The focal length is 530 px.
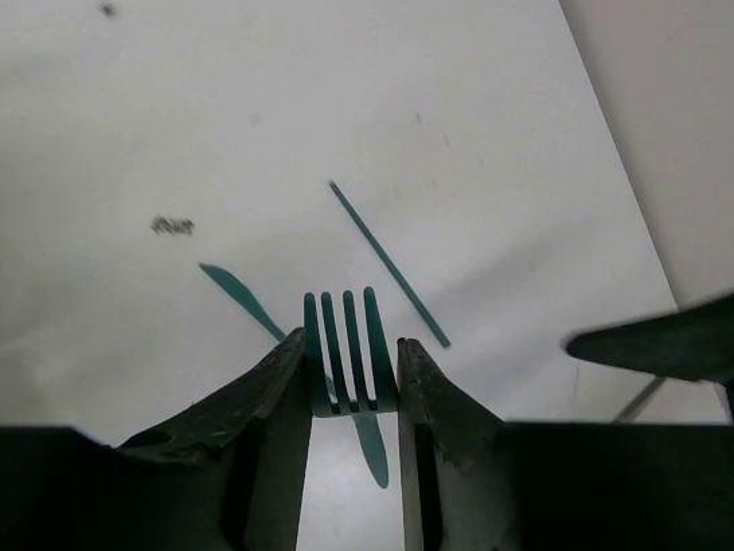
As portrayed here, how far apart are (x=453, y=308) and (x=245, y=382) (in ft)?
1.395

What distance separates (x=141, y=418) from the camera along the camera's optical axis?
36.7 cm

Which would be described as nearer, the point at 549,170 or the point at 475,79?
the point at 475,79

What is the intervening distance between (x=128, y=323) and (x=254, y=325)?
0.299 feet

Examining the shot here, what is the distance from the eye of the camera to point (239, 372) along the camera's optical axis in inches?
15.77

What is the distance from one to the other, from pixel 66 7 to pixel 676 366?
0.442 meters

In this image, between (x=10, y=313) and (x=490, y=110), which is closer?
(x=10, y=313)

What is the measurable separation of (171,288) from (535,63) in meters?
0.488

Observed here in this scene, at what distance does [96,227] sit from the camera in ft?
1.213

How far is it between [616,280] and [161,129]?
0.536 meters

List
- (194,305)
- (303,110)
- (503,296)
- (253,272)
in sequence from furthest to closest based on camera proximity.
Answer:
(503,296) → (303,110) → (253,272) → (194,305)

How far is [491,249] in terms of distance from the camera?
548 millimetres

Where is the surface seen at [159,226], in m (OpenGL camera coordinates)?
(-0.152, 0.036, -0.390)

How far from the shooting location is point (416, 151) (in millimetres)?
517

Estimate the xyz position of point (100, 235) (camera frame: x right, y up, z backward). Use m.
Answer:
(-0.186, 0.028, -0.370)

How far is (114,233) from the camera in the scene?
14.76 inches

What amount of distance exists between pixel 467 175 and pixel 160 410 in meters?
0.363

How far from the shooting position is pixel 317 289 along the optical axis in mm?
446

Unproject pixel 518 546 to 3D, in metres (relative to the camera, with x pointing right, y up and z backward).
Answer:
(0.010, -0.018, -0.034)

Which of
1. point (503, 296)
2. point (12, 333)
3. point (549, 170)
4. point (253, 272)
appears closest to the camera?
point (12, 333)

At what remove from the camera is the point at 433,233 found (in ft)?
1.686

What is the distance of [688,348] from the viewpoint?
20.3 cm

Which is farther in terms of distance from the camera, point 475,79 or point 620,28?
point 620,28
